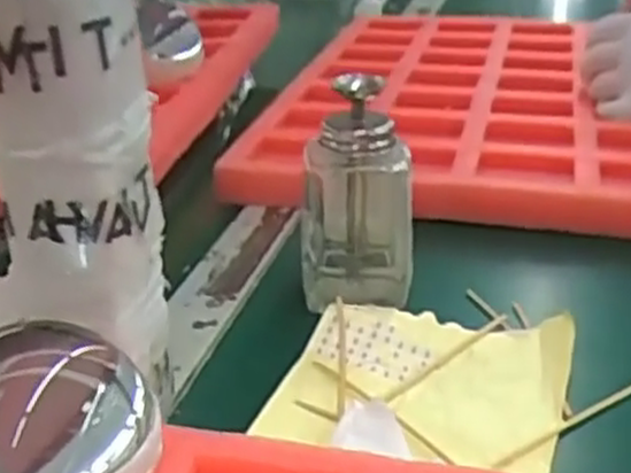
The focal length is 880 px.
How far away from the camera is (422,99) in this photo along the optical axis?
0.753 m

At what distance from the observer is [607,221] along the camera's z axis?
55.3cm

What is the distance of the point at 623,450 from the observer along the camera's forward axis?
0.573 meters

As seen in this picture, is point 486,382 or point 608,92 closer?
point 486,382

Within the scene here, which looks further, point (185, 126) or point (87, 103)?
point (185, 126)

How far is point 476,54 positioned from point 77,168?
65.4 cm

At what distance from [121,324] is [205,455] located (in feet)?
0.201

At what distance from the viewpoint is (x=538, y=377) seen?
41.5 cm

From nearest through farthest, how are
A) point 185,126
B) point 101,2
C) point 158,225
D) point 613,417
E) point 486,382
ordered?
point 101,2
point 158,225
point 486,382
point 613,417
point 185,126

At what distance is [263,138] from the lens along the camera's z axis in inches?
25.16

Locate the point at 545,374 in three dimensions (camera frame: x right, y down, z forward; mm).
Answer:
(109, 66, 416)

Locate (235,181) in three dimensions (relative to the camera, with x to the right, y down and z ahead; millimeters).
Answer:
(-55, -37, 608)

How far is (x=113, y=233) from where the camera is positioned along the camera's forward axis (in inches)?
12.92

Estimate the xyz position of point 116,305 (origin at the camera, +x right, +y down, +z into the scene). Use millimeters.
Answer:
(-76, 27, 338)

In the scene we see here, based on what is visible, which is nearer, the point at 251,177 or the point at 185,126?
the point at 251,177

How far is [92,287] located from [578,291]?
32.8 centimetres

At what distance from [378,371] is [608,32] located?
0.434 metres

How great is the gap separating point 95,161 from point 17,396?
84 mm

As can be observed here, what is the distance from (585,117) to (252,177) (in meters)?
0.265

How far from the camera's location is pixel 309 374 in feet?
1.332

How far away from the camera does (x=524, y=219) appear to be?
566mm

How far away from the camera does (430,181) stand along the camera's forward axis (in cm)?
58.2

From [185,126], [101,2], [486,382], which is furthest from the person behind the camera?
[185,126]
